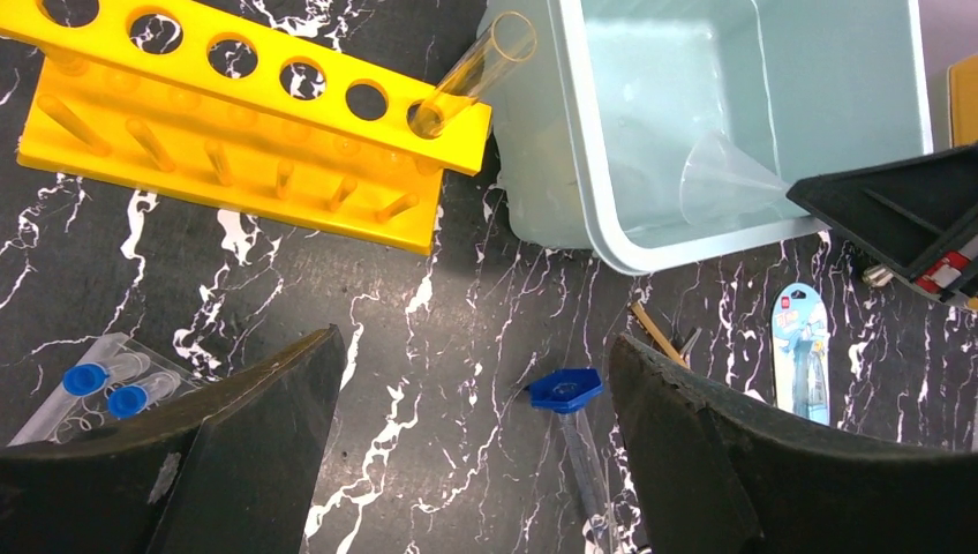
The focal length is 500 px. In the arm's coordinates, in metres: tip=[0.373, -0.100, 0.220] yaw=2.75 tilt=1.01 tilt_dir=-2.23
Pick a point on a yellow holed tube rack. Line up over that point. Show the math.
Yellow holed tube rack: pixel (293, 149)
Spot straight below the gripper: (359, 330)
Gap right in the picture ≈ -0.045 m
Gap up in the picture ≈ 0.112 m
Picture right, in the arm's axes = (cos(yaw), sin(yaw)) = (cos(2.75), sin(2.75)) = (-0.924, 0.382)
Picture up, in the arm's axes = (-sin(yaw), cos(yaw)) = (-0.382, -0.924)
Move = gap right * picture right + gap up * picture up = -0.045 * (-0.924, 0.382) + 0.112 * (-0.382, -0.924) = (-0.001, -0.121) m
Target = tip + move = (0.373, -0.100) + (-0.001, -0.121) = (0.372, -0.221) m
Length of the move = sqrt((-0.001)^2 + (-0.121)^2) = 0.121 m
Already lined up (within 0.02 m)? 0.121 >= 0.02, so no
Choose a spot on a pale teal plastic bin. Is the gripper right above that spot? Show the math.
Pale teal plastic bin: pixel (792, 74)
Spot straight below the gripper: (359, 330)
Gap right in the picture ≈ 0.334 m
Gap up in the picture ≈ 0.209 m
Picture right, in the arm's axes = (cos(yaw), sin(yaw)) = (cos(2.75), sin(2.75)) = (-0.924, 0.382)
Picture up, in the arm's axes = (-sin(yaw), cos(yaw)) = (-0.382, -0.924)
Move = gap right * picture right + gap up * picture up = 0.334 * (-0.924, 0.382) + 0.209 * (-0.382, -0.924) = (-0.388, -0.066) m
Target = tip + move = (0.373, -0.100) + (-0.388, -0.066) = (-0.015, -0.166) m
Length of the move = sqrt((-0.388)^2 + (-0.066)^2) = 0.394 m
Lined up (within 0.02 m)? 0.394 >= 0.02, so no
